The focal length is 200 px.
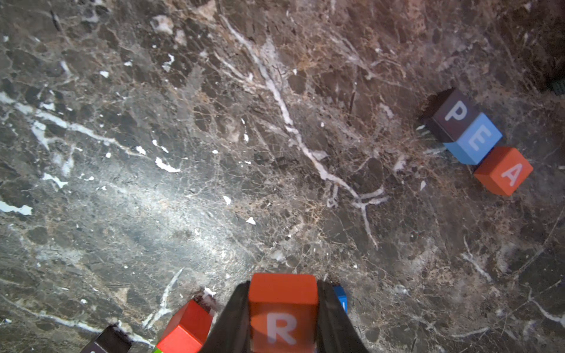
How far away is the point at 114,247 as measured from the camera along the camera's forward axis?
0.586 ft

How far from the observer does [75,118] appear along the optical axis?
0.161 metres

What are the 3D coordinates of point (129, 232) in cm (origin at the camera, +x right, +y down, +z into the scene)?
(-13.5, 4.3, 17.7)

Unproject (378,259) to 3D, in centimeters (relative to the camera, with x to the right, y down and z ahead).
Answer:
(9.8, 7.2, 19.6)

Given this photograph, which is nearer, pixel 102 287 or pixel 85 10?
pixel 85 10

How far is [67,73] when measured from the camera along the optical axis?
155 millimetres

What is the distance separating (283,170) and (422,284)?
0.594 feet

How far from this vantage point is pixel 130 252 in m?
0.180

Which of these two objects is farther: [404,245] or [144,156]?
[404,245]

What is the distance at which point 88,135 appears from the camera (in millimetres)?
163

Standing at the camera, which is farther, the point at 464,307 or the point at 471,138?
the point at 464,307

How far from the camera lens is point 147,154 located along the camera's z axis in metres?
0.168

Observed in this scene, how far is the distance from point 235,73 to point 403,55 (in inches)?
5.59

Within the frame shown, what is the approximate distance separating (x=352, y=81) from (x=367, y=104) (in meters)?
0.023

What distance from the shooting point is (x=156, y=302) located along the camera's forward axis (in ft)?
0.622

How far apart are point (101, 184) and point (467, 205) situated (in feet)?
1.105

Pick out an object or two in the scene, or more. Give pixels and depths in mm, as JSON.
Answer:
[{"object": "block", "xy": [510, 170], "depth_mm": 173}]

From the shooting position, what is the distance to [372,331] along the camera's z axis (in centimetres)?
20.8
